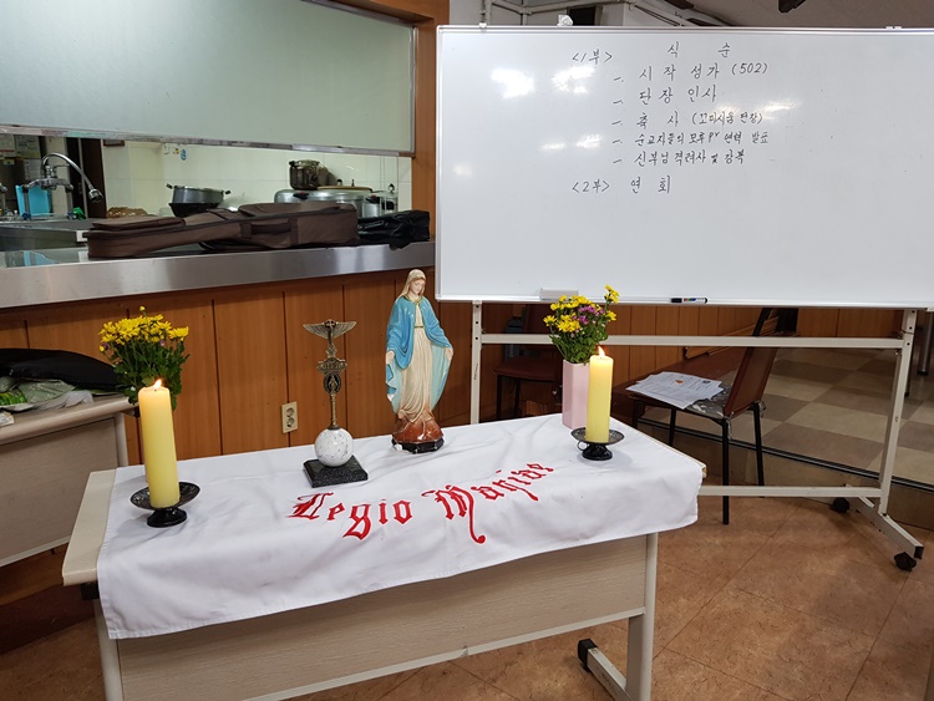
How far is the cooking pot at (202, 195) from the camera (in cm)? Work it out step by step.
Opposite edges: (166, 187), (231, 193)
True size ≈ 38.3 cm
Size in the image = √((231 − 166)² + (193 − 187)²) = 65 px
Focal length ≈ 700 px
Depth = focal length × true size / size in the image = 700 × 38.3 / 65 = 412.5 cm
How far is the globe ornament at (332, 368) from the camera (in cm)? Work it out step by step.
Opposite edges: (323, 321), (336, 485)
True size ≈ 33.5 cm
Size in the image = √((336 − 323)² + (485 − 321)²) = 165 px
Depth = focal length × true size / size in the image = 700 × 33.5 / 165 = 142.1 cm
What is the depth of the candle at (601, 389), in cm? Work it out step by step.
Opposite edges: (600, 346), (595, 443)
True size ≈ 21.2 cm
Size in the image = √((600 − 595)² + (443 − 346)²) = 97 px
Depth = focal length × true size / size in the image = 700 × 21.2 / 97 = 153.0 cm
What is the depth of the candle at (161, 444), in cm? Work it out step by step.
Opposite edges: (153, 385), (165, 508)
True size ≈ 21.5 cm
Size in the image = √((165 − 153)² + (508 − 385)²) = 124 px
Depth = focal length × true size / size in the image = 700 × 21.5 / 124 = 121.4 cm
